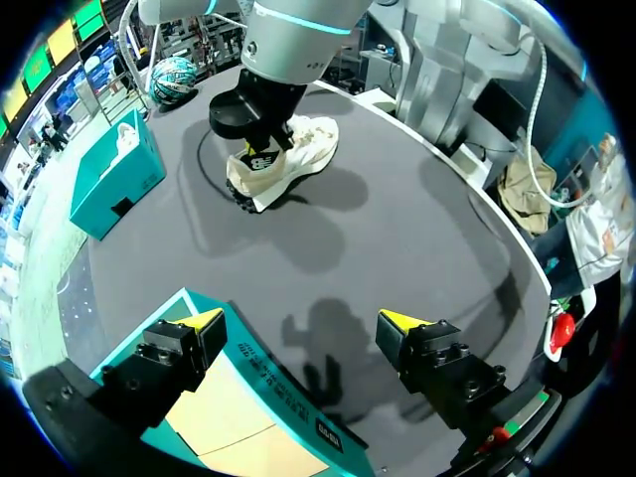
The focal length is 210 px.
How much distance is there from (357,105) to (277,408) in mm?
749

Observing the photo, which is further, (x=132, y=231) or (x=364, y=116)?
(x=364, y=116)

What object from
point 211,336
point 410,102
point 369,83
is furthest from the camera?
point 369,83

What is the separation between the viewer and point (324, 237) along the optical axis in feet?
1.253

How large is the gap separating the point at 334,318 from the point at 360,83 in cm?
251.9

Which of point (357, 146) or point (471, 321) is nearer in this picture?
point (471, 321)

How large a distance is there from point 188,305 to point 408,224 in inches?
15.68

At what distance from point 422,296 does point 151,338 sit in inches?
15.22

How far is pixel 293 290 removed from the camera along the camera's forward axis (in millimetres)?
343

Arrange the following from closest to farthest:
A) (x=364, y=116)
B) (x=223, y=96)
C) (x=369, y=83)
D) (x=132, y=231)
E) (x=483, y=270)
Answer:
(x=223, y=96) < (x=483, y=270) < (x=132, y=231) < (x=364, y=116) < (x=369, y=83)

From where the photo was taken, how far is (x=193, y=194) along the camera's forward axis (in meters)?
0.429

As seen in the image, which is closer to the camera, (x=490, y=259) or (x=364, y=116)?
(x=490, y=259)

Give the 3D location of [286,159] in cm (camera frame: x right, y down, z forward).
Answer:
(-4.4, -14.1, 35.8)

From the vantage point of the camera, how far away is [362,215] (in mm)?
400

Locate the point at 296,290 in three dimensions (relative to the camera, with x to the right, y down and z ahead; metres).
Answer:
(-0.025, 0.088, 0.343)

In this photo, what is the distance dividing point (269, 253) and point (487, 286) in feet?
1.530

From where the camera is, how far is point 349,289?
1.123 ft

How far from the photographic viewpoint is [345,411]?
0.255 metres

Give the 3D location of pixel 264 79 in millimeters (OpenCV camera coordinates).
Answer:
(-51, -173, 178)

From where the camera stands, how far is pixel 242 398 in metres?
0.259

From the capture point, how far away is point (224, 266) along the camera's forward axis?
0.360 metres

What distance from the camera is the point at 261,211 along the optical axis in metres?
0.404

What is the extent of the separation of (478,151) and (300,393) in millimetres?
1279
